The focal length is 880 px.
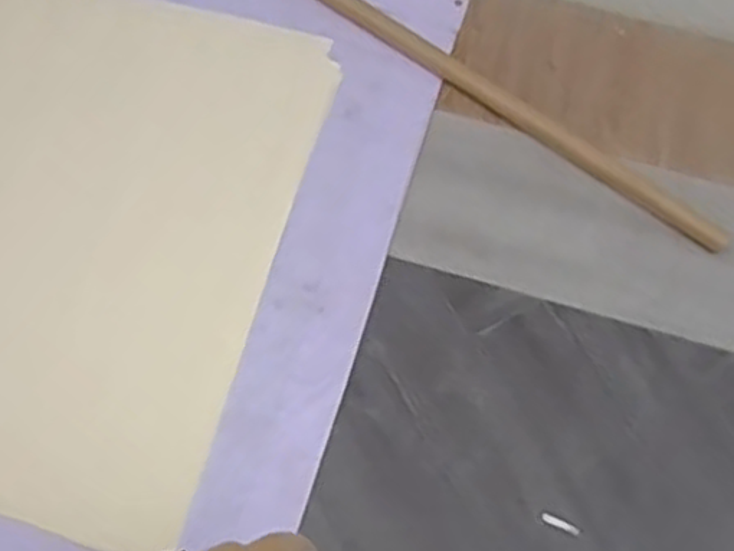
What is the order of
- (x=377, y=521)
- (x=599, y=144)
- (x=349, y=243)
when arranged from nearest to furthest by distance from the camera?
(x=377, y=521)
(x=349, y=243)
(x=599, y=144)

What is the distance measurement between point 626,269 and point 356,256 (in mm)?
498

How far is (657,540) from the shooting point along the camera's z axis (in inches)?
57.56

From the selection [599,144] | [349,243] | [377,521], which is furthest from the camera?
[599,144]

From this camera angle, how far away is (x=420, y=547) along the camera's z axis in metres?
1.446

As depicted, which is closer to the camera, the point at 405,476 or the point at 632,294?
the point at 405,476

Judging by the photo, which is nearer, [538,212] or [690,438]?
[690,438]

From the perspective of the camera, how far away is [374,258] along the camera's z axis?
1.609 meters

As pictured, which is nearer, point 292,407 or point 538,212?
point 292,407

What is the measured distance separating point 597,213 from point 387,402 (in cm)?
54.8

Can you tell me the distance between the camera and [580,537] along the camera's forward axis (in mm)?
1470

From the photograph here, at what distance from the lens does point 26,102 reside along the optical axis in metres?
1.927

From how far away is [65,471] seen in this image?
202.7 cm

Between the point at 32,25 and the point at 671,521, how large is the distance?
1597 millimetres

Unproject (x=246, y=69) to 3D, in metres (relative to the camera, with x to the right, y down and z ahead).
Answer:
(-0.253, -0.425, 1.864)

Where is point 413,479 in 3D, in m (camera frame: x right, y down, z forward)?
(0.078, 0.344, 1.473)

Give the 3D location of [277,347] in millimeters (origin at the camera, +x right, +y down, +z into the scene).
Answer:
(-158, 126, 1532)

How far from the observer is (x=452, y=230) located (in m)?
1.660

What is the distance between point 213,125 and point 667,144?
90.0cm

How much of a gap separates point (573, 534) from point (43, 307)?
4.127 ft

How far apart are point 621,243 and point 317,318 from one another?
1.911ft

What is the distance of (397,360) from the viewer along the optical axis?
154.3 centimetres

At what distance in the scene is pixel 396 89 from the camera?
174.3 centimetres
